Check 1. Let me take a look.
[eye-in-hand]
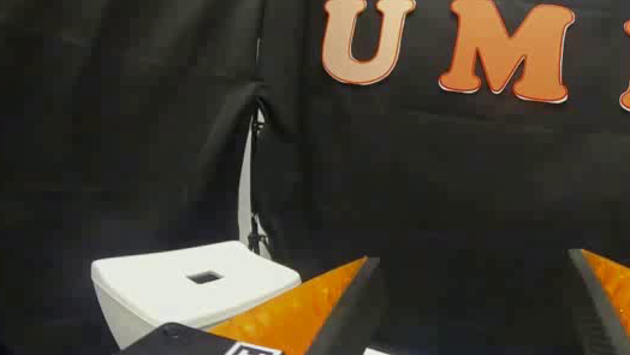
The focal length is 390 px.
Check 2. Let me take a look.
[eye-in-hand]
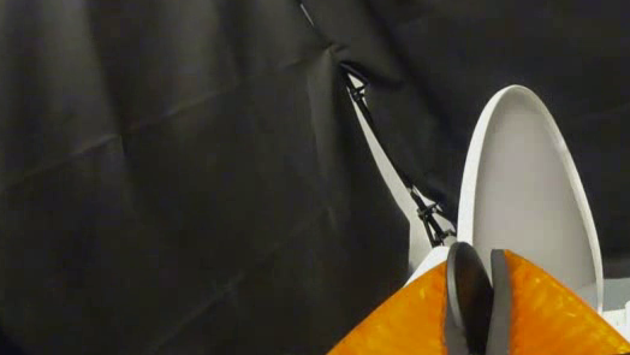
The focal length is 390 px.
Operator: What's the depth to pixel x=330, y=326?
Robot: Looks like 1.00 metres.
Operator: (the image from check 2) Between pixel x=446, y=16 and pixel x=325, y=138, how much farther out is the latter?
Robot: 0.23 metres, approximately.
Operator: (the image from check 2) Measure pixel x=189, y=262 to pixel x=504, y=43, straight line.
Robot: Estimated: 0.97 metres.
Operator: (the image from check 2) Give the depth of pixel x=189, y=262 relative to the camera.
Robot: 0.82 metres.
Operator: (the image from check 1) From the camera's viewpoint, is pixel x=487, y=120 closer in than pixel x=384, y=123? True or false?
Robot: true
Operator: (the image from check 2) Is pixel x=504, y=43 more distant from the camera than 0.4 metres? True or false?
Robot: true
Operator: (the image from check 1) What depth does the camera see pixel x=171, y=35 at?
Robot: About 1.17 metres from the camera.
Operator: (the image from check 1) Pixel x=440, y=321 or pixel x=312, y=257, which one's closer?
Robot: Pixel x=440, y=321 is the nearer one.
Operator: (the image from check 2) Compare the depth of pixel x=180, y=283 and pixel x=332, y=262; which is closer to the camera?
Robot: Pixel x=180, y=283 is the nearer one.
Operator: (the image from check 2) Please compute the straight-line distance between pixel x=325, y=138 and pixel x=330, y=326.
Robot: Estimated: 0.60 metres.
